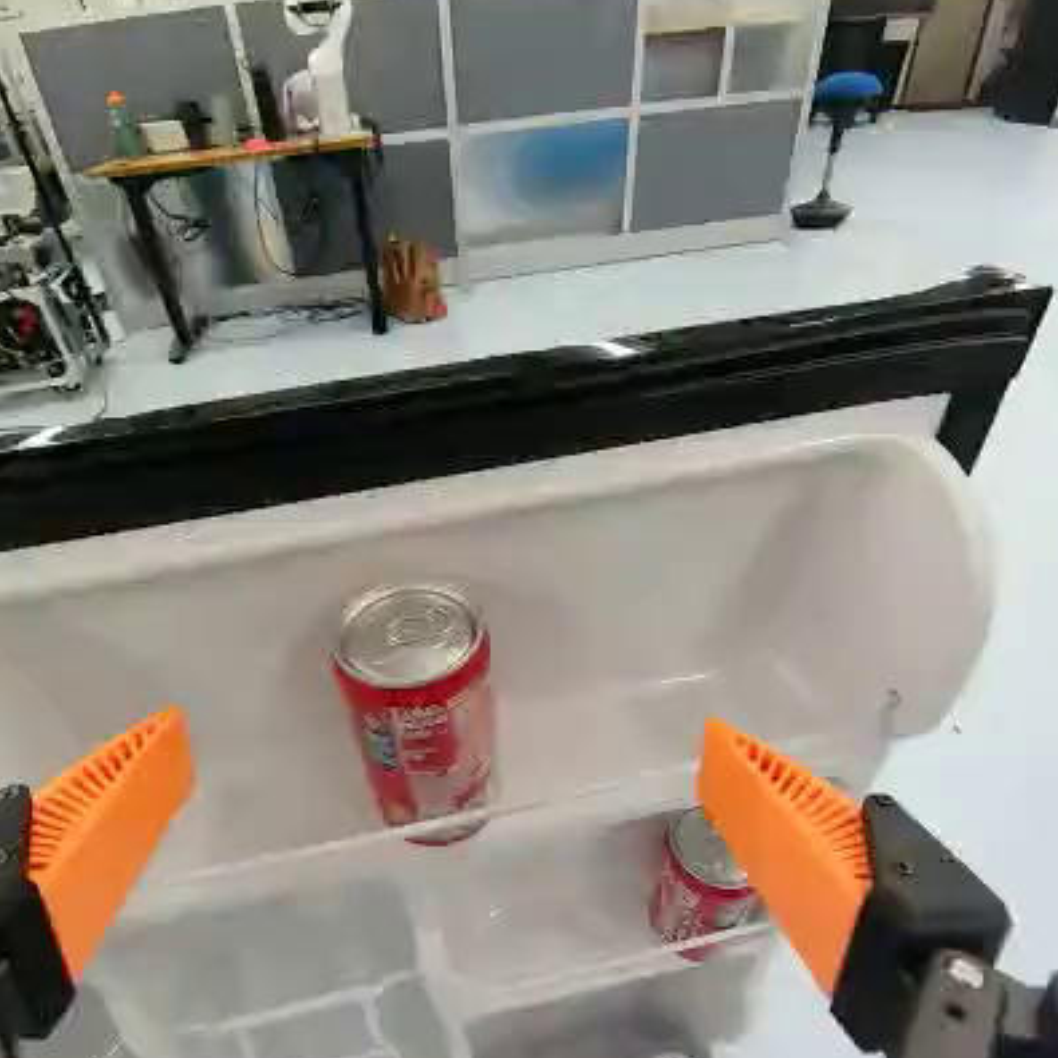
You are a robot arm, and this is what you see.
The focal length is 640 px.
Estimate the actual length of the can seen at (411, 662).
9.4 centimetres.
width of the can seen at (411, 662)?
4.9 centimetres.
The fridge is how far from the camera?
24.9 centimetres.
